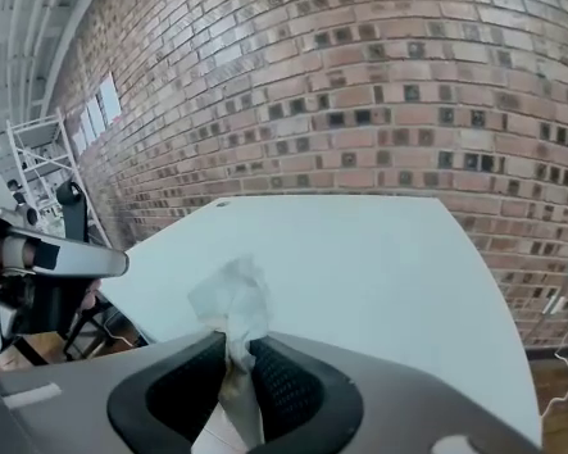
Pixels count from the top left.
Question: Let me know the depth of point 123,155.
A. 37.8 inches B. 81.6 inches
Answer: A

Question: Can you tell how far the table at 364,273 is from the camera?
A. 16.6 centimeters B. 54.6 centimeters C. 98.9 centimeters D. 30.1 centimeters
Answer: D

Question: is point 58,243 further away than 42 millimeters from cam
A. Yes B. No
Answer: A

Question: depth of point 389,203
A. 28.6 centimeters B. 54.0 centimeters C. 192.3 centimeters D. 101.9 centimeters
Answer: B

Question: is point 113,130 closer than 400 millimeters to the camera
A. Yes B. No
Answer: B

